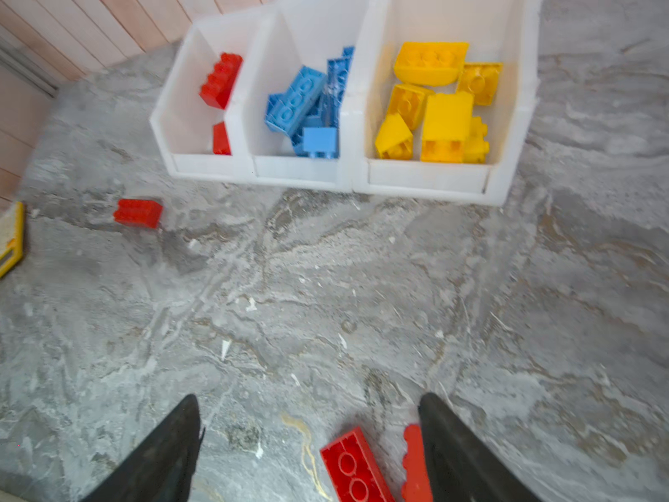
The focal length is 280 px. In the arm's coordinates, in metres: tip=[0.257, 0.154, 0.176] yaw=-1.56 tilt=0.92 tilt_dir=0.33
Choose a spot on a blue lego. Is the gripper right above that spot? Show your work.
Blue lego: at (287, 114)
Going straight down, the gripper lands at: (379, 385)
Offset right in the image ≈ -0.056 m
Offset up in the image ≈ 0.233 m
Image right, in the arm's axes = (cos(yaw), sin(yaw)) = (cos(-1.56), sin(-1.56)) = (0.011, -1.000)
Image up, in the arm's axes = (-sin(yaw), cos(yaw)) = (1.000, 0.011)
Move = offset right × image right + offset up × image up = -0.056 × (0.011, -1.000) + 0.233 × (1.000, 0.011) = (0.232, 0.059) m
New position = tip + move = (0.257, 0.154) + (0.232, 0.059) = (0.489, 0.213) m
Distance to move = √(0.232² + 0.059²) = 0.239 m
Lined up (within 0.02 m)? 0.239 ≥ 0.02, so no
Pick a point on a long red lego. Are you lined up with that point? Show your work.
Long red lego: at (138, 213)
Going straight down, the gripper lands at: (379, 385)
Offset right in the image ≈ -0.290 m
Offset up in the image ≈ 0.195 m
Image right, in the arm's axes = (cos(yaw), sin(yaw)) = (cos(-1.56), sin(-1.56)) = (0.011, -1.000)
Image up, in the arm's axes = (-sin(yaw), cos(yaw)) = (1.000, 0.011)
Move = offset right × image right + offset up × image up = -0.290 × (0.011, -1.000) + 0.195 × (1.000, 0.011) = (0.192, 0.292) m
New position = tip + move = (0.257, 0.154) + (0.192, 0.292) = (0.449, 0.446) m
Distance to move = √(0.192² + 0.292²) = 0.349 m
Lined up (within 0.02 m)? 0.349 ≥ 0.02, so no
